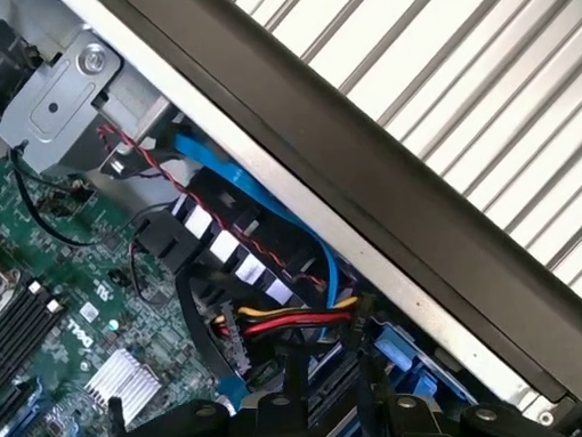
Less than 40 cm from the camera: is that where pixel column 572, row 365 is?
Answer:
Yes.
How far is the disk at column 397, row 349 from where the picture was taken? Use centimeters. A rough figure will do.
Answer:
18 cm.
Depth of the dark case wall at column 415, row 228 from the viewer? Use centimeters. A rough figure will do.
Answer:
17 cm.
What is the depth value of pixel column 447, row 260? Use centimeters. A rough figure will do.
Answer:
16 cm.
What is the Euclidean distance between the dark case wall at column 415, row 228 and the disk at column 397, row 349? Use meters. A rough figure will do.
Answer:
0.05 m.
